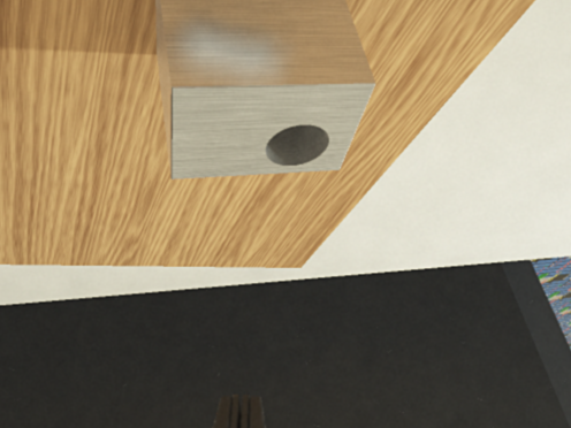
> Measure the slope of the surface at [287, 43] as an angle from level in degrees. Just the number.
90
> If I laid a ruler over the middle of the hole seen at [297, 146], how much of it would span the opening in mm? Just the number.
29
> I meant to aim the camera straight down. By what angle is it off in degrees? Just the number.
60
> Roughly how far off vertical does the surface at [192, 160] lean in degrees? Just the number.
90
